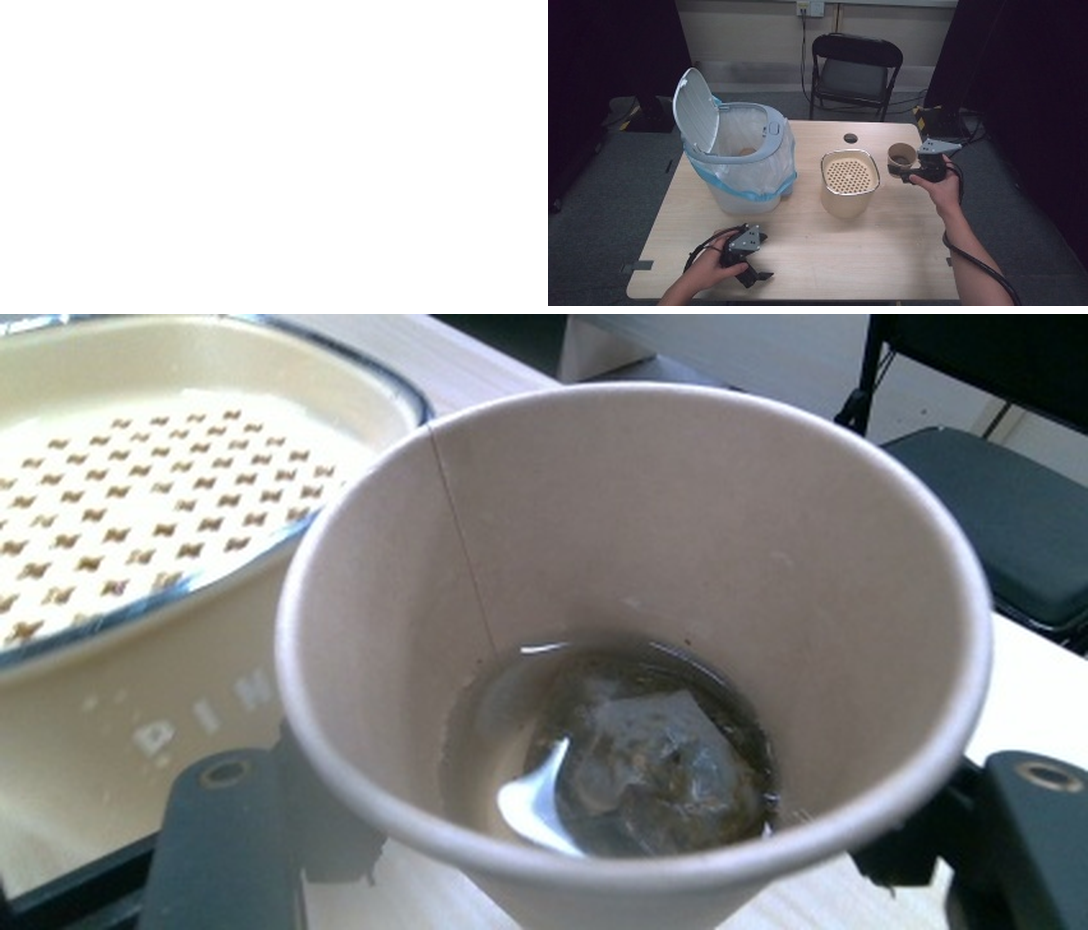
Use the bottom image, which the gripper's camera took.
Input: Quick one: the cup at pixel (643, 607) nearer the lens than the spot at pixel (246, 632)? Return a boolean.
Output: false
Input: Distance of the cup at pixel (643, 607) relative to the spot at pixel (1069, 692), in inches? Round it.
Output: 11 in
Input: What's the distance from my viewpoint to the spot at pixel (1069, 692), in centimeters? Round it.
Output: 27 cm
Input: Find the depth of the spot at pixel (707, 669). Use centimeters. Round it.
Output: 14 cm
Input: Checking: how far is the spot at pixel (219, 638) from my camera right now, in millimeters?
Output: 110 mm
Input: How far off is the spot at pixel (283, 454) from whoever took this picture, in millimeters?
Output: 174 mm
